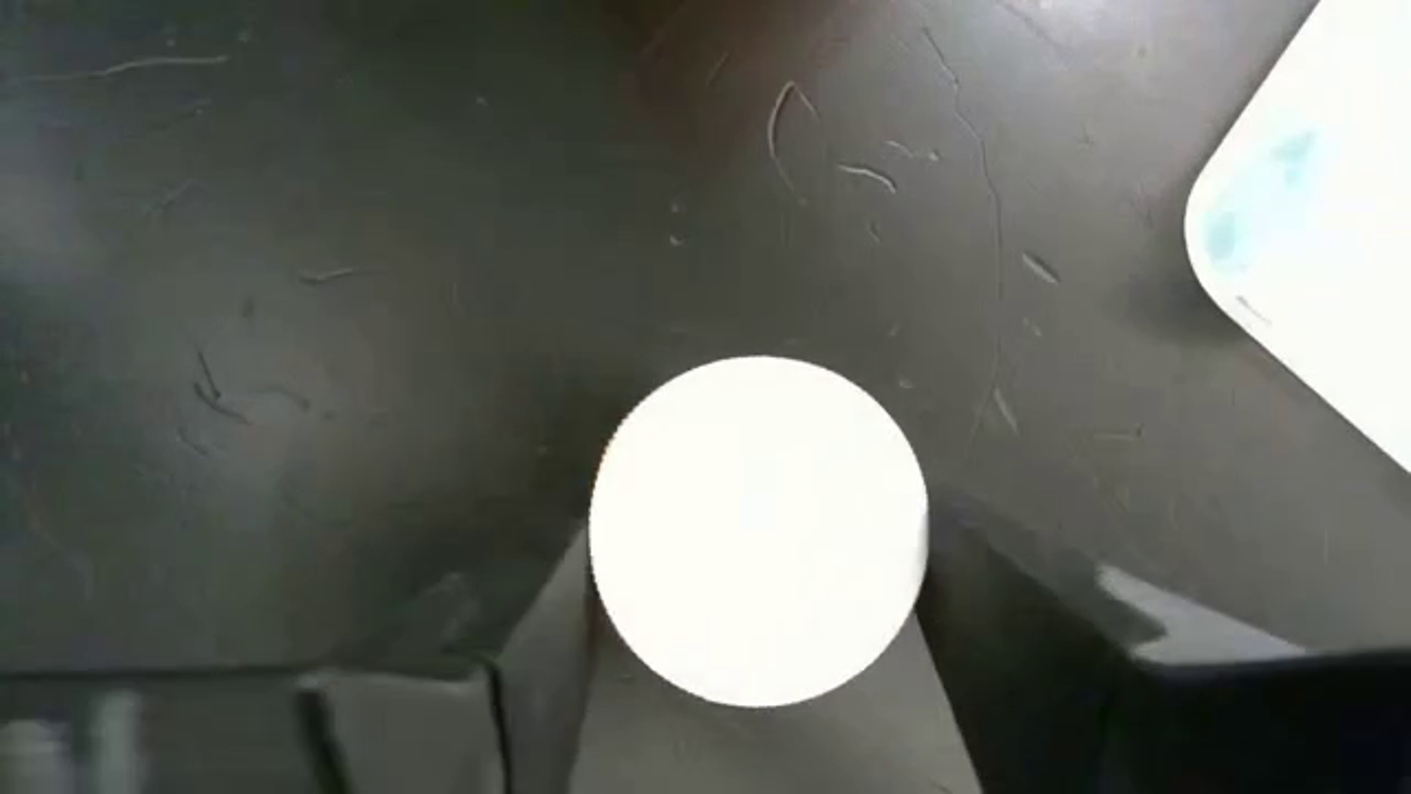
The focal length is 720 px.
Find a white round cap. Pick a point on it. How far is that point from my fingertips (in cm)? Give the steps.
Where the fingertips would meet: pixel (770, 512), depth: about 10.9 cm
White round cap: pixel (757, 519), depth: about 9.0 cm
Forward = object depth - fingertip depth = 9.0 - 10.9 = -1.9 cm
Right of the fingertips: about -0.4 cm
Down from the fingertips: about -0.2 cm
Straight-line distance = sqrt(forward^2 + right^2 + down^2) = sqrt((-1.9)^2 + (-0.4)^2 + (-0.2)^2) = 2.0 cm
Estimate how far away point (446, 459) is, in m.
0.151
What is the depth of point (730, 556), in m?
0.089
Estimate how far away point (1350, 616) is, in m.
0.170
